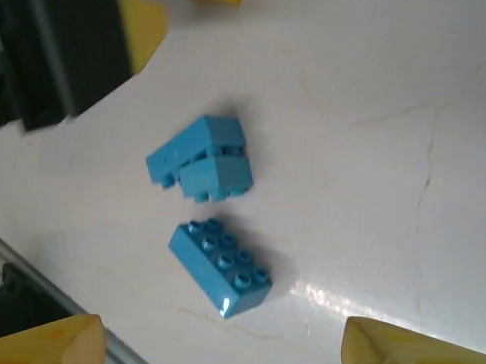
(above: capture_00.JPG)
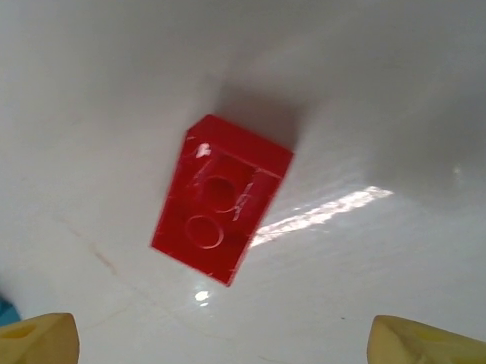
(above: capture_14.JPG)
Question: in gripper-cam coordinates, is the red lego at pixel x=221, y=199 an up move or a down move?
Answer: Up

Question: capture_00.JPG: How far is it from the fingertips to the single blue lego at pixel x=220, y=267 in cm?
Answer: 13.7 cm

